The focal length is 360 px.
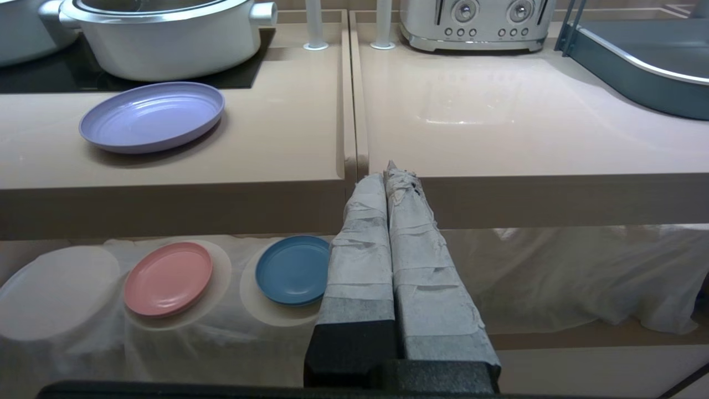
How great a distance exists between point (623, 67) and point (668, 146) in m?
0.191

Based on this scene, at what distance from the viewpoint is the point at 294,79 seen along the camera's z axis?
2.162 ft

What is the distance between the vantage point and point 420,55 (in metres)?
0.750

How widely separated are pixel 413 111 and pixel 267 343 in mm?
550

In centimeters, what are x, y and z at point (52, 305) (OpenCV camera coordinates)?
(-66.8, 23.1, 78.0)

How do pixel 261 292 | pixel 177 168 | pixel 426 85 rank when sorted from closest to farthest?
pixel 177 168, pixel 426 85, pixel 261 292

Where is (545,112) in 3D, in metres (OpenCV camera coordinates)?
(0.300, -0.139, 0.562)

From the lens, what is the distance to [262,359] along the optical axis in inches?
29.98

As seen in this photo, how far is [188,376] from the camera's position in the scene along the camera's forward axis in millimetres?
764

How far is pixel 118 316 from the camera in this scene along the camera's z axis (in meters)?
0.770

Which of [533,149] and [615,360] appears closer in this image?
[533,149]

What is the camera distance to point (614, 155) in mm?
470

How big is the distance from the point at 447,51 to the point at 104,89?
672 millimetres

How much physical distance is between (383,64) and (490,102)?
23.5cm

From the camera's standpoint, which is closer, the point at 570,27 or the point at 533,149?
the point at 533,149

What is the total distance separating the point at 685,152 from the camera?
0.474 m

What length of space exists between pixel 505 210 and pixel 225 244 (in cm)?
68.5

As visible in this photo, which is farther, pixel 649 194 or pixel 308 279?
pixel 308 279

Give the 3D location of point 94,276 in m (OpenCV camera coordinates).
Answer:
(-0.619, 0.180, 0.839)

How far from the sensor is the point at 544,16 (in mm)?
709

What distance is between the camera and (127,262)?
0.876 m

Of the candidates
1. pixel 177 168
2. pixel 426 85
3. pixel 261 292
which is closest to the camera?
pixel 177 168

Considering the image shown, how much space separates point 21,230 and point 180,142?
24.5 cm
